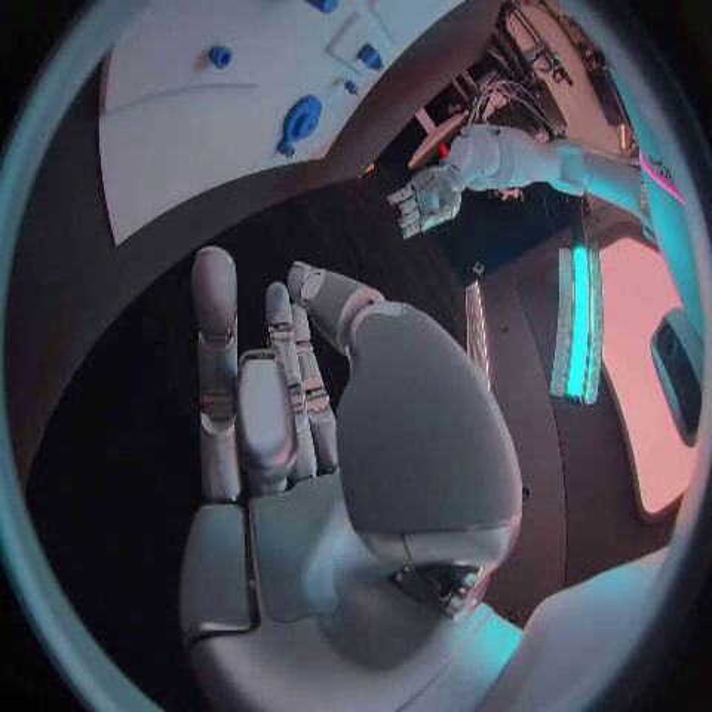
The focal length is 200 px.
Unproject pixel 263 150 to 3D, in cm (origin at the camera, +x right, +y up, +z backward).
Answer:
(-11.8, 21.7, -19.9)

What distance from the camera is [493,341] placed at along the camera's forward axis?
186.7cm

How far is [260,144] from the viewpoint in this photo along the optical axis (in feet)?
0.61

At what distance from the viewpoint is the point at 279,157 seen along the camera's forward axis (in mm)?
240

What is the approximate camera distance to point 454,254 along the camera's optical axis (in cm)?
244.2

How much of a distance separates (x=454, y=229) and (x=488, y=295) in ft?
2.82

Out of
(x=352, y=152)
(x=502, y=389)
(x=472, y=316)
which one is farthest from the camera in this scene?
(x=472, y=316)

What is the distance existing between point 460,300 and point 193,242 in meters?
2.73

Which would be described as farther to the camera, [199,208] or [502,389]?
[502,389]

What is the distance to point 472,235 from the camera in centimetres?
226.2

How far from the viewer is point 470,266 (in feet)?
7.92

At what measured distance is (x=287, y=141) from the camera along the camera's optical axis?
0.20m

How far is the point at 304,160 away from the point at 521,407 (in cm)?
192.3

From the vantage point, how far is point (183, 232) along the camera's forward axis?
0.604 ft

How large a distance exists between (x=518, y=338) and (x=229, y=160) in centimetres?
230.6

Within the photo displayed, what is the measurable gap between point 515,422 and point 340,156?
6.062 feet

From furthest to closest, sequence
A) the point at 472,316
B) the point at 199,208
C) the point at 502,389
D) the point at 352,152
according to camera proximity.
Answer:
the point at 472,316 > the point at 502,389 > the point at 352,152 > the point at 199,208

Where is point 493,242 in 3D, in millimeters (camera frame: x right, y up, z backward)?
(1914, 1210, -2158)

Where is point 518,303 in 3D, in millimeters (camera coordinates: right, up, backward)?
(1858, 453, -1754)

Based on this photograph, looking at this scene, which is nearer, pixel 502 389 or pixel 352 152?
pixel 352 152

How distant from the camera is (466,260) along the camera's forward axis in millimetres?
2411

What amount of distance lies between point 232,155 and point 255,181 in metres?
0.09

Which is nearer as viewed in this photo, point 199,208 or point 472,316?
point 199,208
